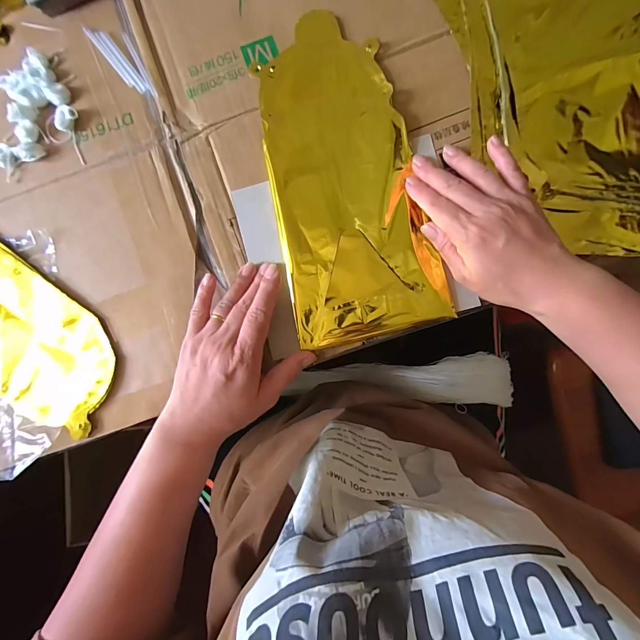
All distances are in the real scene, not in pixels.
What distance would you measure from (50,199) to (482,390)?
1.834 ft

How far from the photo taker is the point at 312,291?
11.88 inches

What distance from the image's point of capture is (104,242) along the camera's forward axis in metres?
0.324

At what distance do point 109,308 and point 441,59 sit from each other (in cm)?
39.1

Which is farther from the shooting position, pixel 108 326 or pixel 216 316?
pixel 108 326

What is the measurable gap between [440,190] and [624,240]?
0.520ft

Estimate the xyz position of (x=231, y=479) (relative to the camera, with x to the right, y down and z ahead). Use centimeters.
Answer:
(-11.5, 20.9, 43.9)

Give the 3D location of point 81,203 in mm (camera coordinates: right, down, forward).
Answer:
(-236, -115, 331)

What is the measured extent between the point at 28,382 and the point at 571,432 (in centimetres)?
80.9

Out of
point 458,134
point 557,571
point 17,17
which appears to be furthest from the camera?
point 17,17

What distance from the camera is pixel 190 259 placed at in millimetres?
320

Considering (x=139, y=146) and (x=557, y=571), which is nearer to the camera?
(x=557, y=571)

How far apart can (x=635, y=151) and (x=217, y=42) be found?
15.59 inches

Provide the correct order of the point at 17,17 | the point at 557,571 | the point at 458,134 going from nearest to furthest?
the point at 557,571 < the point at 458,134 < the point at 17,17

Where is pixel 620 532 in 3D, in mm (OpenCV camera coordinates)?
(190, 135, 213)

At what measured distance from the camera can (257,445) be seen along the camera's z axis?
1.425 feet

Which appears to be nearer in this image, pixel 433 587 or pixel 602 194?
pixel 433 587

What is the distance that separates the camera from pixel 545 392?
24.66 inches

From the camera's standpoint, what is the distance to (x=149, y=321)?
1.037 ft

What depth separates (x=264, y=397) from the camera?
11.13 inches

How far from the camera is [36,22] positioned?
1.156 feet

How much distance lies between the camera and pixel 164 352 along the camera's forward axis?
31.4 centimetres

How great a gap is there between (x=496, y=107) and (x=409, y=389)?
33.4 cm
